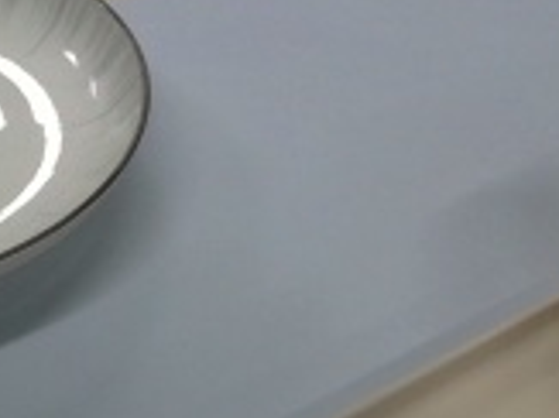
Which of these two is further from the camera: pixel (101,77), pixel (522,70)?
Pixel (522,70) lies farther out.
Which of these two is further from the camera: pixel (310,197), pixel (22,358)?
Pixel (310,197) lies farther out.
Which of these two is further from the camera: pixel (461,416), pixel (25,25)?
Pixel (25,25) lies farther out.
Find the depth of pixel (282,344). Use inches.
Its depth is about 8.9 inches.
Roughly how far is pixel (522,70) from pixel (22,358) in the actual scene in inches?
Straight line: 10.7 inches.
